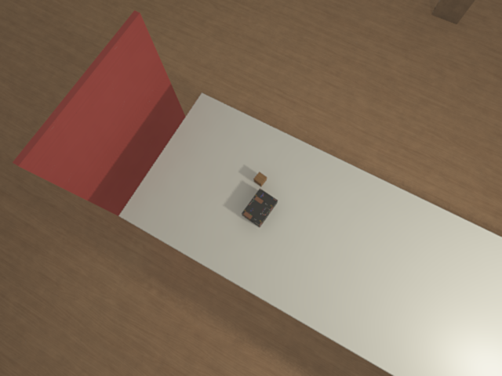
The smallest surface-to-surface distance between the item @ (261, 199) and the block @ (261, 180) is 0.6 in.
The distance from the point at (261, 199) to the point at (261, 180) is 2.5 in.
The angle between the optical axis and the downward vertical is 17 deg.
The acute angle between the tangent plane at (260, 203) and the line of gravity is 90 deg.
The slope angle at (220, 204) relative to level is 0 deg.
